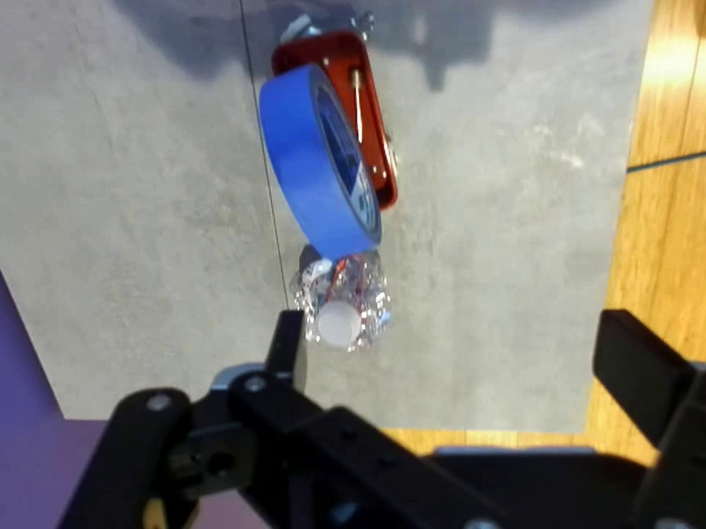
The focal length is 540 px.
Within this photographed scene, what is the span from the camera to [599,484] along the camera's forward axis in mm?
88

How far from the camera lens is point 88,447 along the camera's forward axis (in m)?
0.523

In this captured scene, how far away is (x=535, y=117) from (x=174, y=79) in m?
0.221

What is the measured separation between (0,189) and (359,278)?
0.865 ft

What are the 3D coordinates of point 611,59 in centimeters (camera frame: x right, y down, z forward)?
(14.3, -11.4, 30.1)

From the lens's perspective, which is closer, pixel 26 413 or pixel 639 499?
pixel 639 499

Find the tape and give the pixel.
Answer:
(303, 158)

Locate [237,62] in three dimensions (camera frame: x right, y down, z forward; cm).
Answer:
(-7.0, -12.3, 32.7)

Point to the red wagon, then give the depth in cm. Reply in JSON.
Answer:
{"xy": [331, 48], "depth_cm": 30.2}

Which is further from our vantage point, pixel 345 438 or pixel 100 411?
pixel 100 411

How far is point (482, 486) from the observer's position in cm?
8.3

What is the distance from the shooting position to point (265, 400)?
109 millimetres

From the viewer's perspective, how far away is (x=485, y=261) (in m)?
0.362

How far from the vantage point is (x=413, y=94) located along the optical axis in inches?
12.68

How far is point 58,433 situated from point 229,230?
0.275m

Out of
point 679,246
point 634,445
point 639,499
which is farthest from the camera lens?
point 634,445

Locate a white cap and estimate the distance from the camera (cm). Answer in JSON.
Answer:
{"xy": [340, 323], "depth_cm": 33.9}

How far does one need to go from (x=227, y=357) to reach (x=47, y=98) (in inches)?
8.70

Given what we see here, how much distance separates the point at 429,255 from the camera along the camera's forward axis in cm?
36.5

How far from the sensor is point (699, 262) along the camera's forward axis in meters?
1.162
